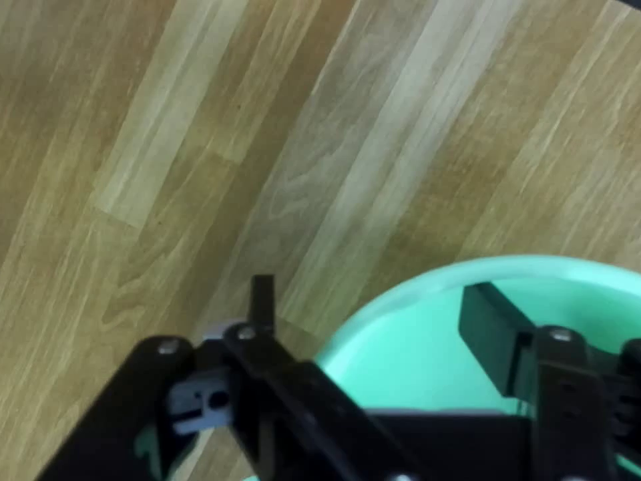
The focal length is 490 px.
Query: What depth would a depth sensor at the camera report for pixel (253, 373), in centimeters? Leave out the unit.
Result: 10.3
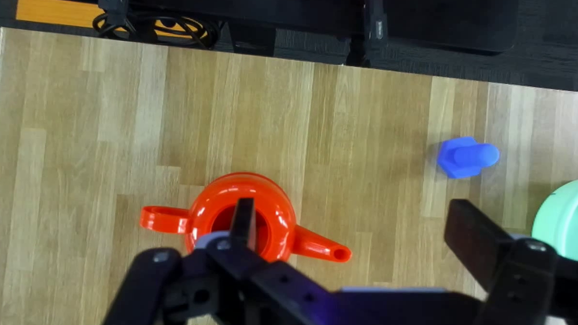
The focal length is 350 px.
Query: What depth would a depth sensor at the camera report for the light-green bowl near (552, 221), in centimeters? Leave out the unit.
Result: 37.2
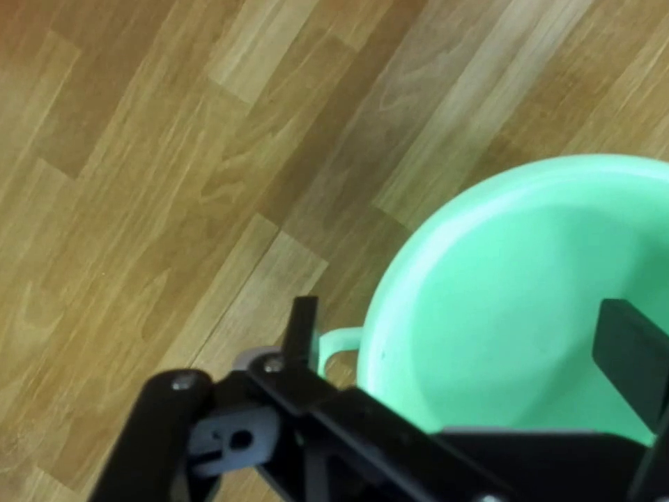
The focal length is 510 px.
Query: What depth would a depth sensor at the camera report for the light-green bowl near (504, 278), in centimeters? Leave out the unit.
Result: 22.6
